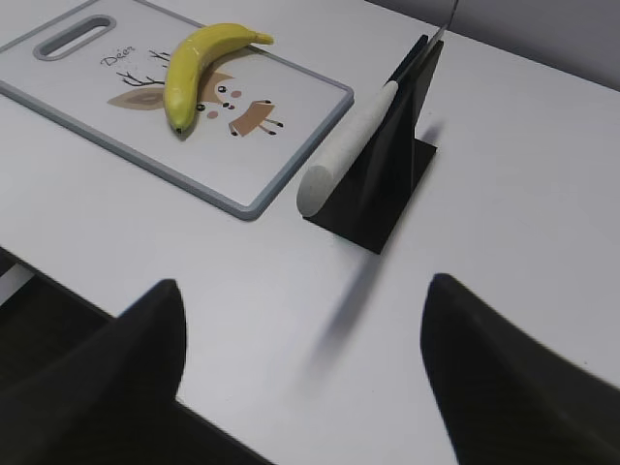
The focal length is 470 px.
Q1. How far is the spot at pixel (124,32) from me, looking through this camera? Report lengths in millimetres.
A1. 580mm

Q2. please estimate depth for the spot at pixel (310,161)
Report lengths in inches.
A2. 19.3in

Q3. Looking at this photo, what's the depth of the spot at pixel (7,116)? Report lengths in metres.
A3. 0.486m

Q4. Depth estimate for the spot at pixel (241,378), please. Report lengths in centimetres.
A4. 34.7cm

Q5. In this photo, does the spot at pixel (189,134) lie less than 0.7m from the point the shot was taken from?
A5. yes

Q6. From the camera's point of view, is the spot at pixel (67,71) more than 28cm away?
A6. yes

